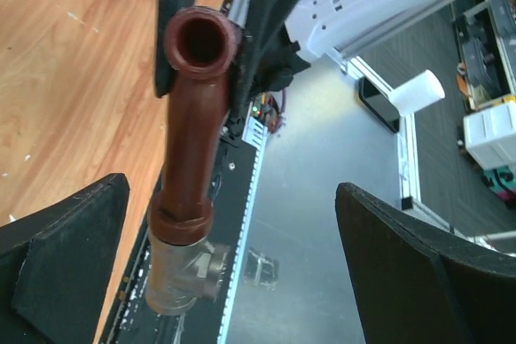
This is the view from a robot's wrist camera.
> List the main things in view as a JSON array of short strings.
["reddish-brown tube with a clear lower end", "black gripper fingers", "wood-grain surface", "grey surface", "white cylinder", "black box-shaped object", "metal frame bars", "white box-shaped object"]
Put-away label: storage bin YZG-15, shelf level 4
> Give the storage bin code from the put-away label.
YZG-15
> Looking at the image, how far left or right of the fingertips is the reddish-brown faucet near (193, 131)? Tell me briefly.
Probably 1.2 cm to the left.
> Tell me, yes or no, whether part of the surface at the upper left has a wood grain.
Yes, the surface at the upper left has a wood grain.
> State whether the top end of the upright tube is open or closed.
Open
